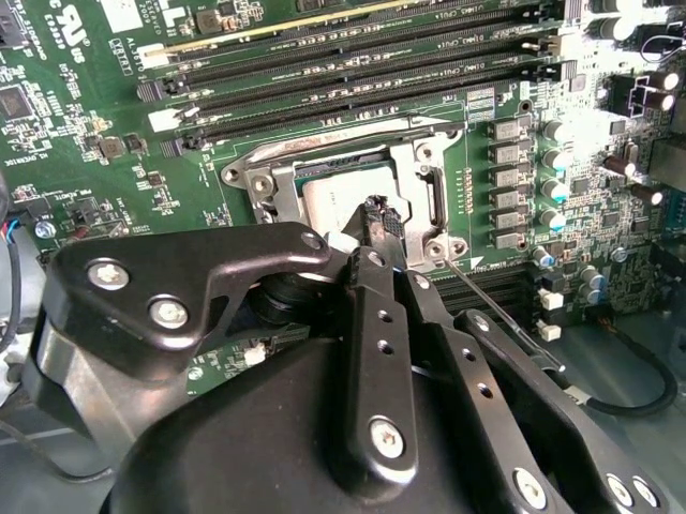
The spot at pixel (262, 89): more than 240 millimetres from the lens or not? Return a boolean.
false
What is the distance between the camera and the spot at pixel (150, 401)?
6.9 centimetres
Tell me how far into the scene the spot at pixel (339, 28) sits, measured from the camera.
15.6 centimetres
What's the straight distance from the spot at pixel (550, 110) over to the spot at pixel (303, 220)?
11.4 centimetres
